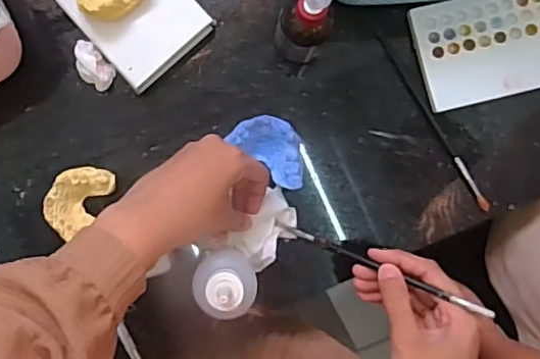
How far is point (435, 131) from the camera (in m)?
0.498
